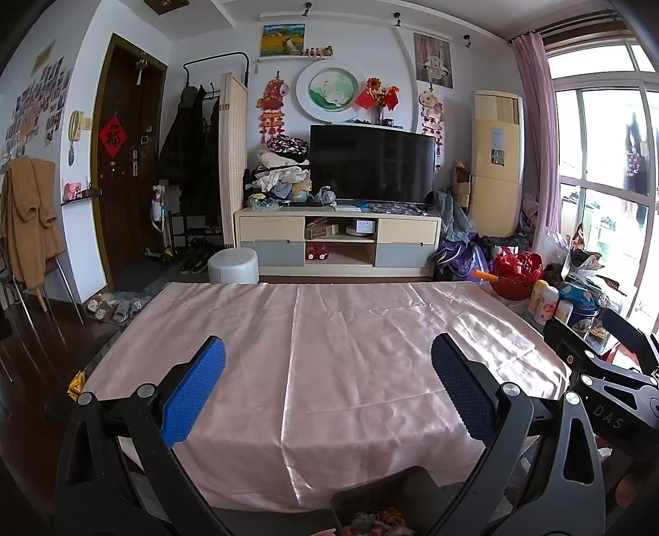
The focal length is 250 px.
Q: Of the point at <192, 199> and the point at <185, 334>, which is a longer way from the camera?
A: point at <192, 199>
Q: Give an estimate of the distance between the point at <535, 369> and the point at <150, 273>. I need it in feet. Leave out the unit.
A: 7.7
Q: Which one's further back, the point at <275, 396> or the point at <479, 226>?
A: point at <479, 226>
